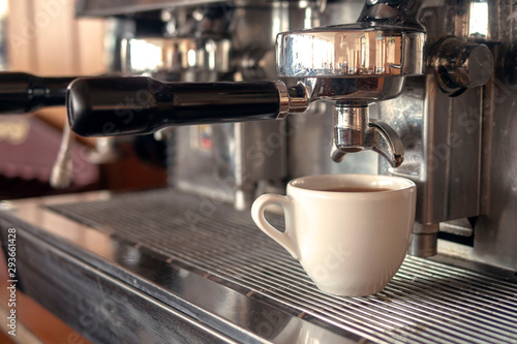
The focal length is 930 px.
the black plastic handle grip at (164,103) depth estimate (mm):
465
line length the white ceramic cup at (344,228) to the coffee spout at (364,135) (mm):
58
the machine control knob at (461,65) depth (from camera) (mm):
515
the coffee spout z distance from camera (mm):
523
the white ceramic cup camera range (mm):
500
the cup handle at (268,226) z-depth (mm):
527
